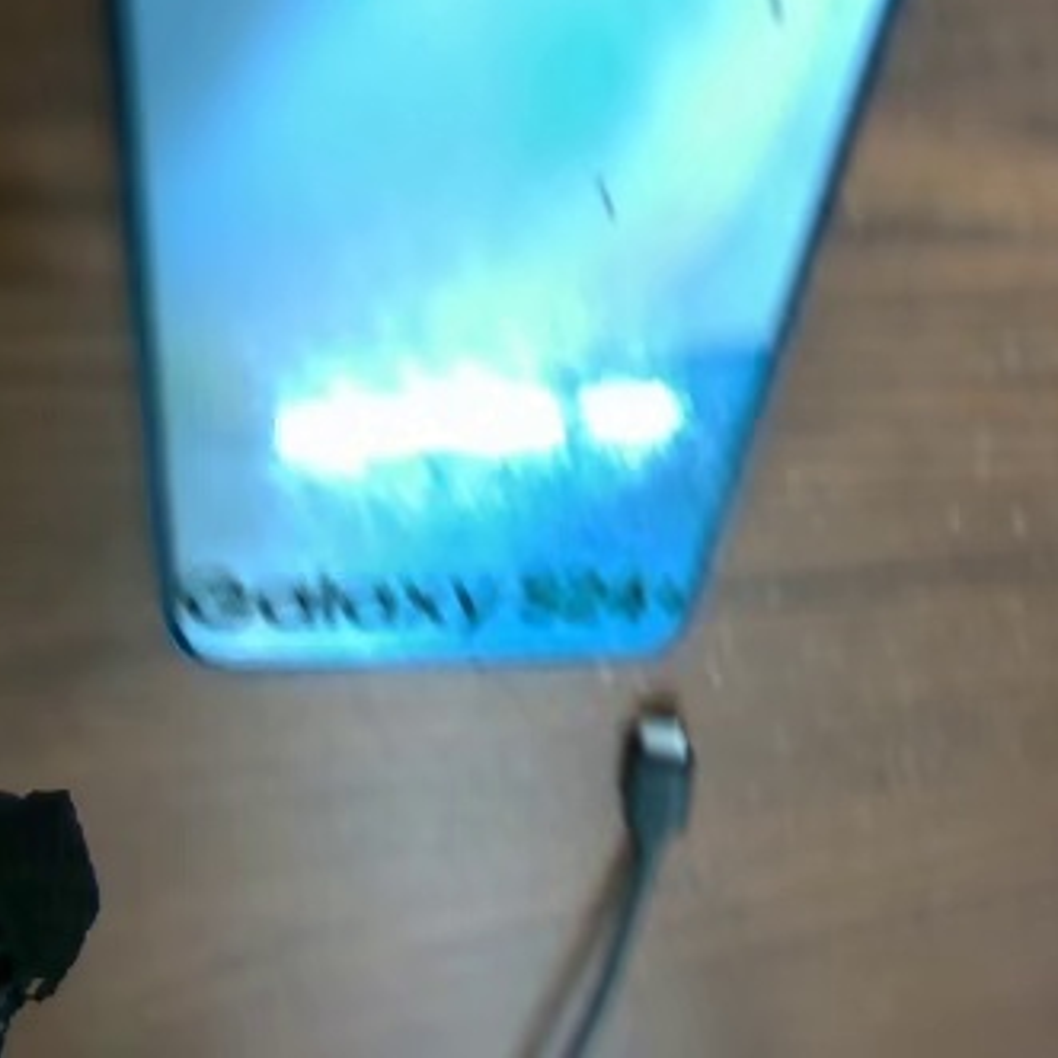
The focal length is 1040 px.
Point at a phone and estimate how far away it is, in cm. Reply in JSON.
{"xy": [490, 113], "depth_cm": 10.2}
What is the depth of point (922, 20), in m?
0.11
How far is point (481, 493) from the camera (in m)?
0.13
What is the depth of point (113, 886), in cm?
19.0
